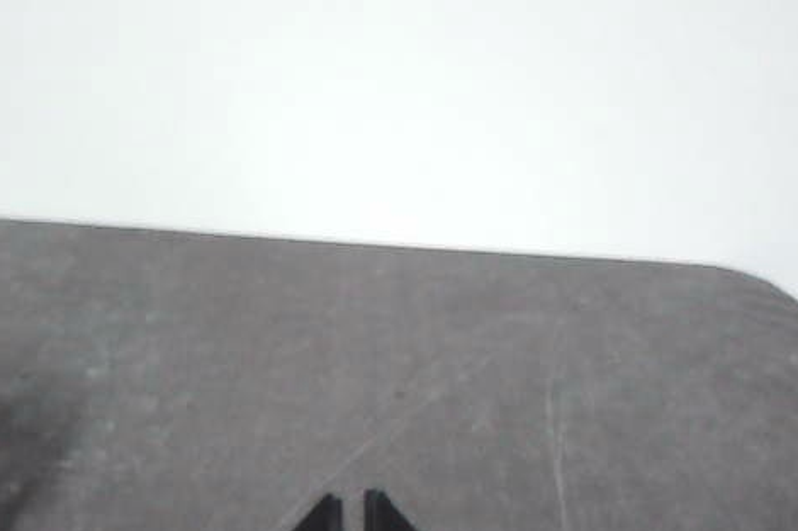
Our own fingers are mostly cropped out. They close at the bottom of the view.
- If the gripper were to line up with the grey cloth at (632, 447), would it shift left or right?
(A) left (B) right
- (B) right
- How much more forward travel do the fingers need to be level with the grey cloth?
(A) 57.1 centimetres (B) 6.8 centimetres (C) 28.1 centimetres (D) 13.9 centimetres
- (C) 28.1 centimetres
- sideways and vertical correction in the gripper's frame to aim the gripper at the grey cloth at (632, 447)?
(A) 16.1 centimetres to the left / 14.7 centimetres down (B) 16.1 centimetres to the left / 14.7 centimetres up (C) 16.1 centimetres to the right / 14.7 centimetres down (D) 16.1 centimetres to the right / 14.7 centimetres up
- (C) 16.1 centimetres to the right / 14.7 centimetres down
